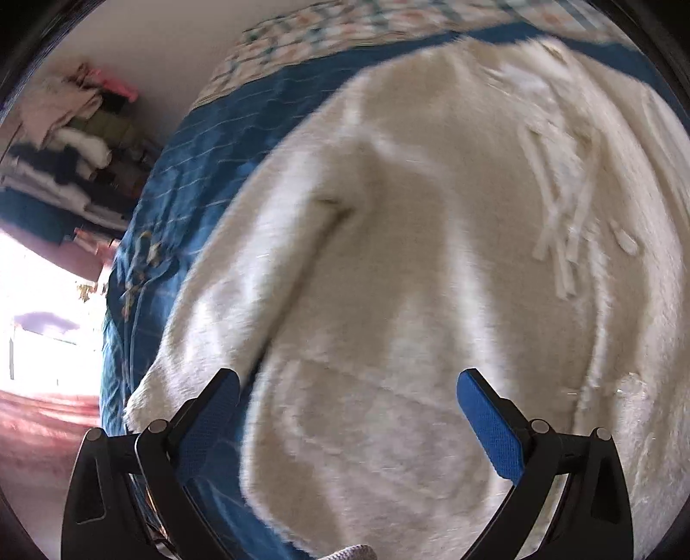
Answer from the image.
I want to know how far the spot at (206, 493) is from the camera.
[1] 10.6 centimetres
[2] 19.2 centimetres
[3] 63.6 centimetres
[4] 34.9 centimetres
2
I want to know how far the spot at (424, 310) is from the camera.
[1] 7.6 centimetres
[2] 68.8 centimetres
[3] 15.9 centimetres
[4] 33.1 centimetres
3
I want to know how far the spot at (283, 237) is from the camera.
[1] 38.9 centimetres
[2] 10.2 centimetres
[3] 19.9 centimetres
3
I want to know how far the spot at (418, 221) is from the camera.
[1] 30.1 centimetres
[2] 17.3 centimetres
2
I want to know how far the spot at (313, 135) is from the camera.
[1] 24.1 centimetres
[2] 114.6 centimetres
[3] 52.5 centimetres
1
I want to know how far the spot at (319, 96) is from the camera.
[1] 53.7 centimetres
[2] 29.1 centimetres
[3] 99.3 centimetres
2
